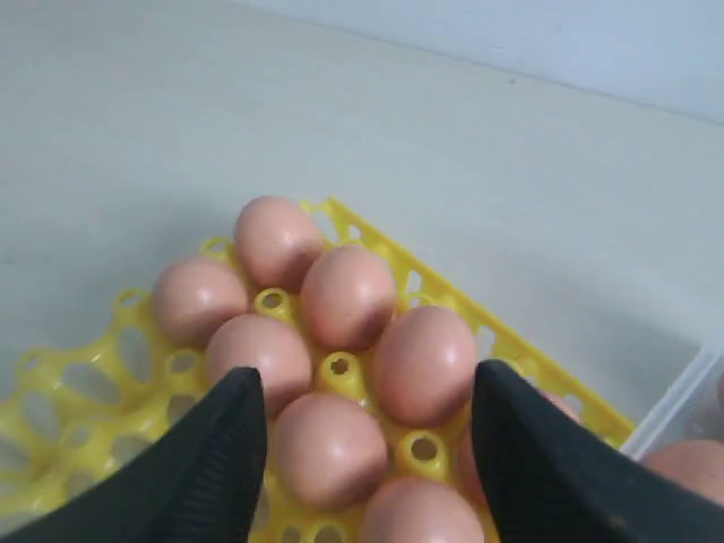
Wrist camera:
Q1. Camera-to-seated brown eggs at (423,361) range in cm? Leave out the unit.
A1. 20.9

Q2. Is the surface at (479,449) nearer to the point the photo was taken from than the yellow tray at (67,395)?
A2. yes

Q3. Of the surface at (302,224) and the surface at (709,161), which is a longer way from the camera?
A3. surface at (709,161)

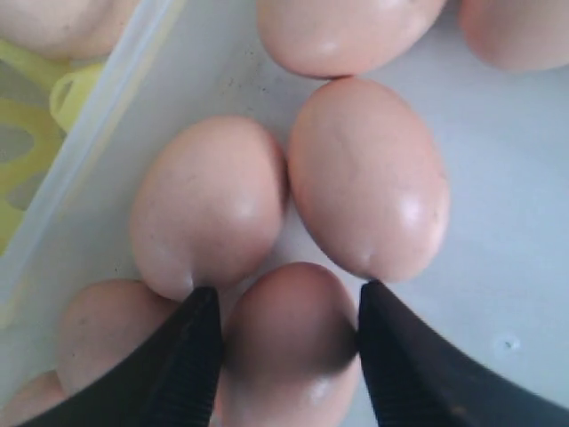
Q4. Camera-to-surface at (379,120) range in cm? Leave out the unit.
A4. 10.8

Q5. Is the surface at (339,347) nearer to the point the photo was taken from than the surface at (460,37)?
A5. yes

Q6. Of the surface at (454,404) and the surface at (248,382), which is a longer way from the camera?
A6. surface at (248,382)

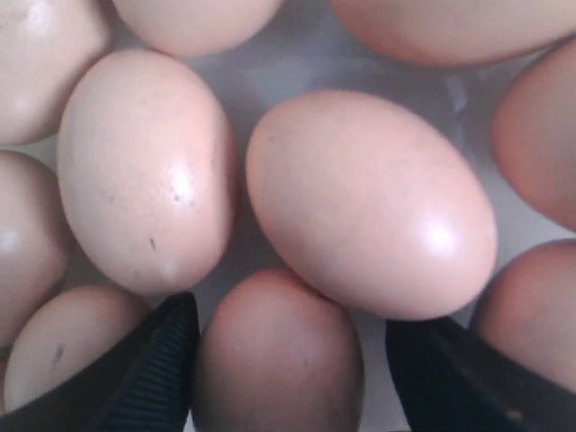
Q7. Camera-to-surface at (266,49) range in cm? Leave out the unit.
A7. 12.7

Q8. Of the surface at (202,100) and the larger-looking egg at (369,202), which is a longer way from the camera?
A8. surface at (202,100)

